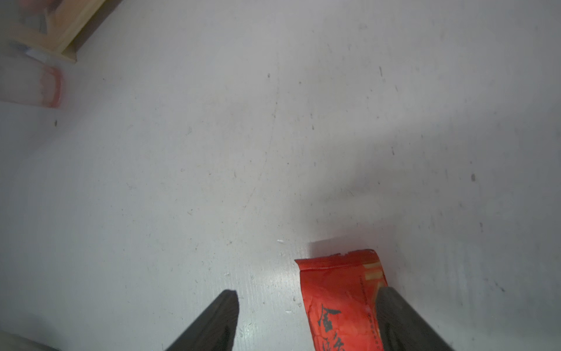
Prompt: What's the distance between the gripper's fingertips and the bag at x=340, y=298?
Response: Around 1.5 in.

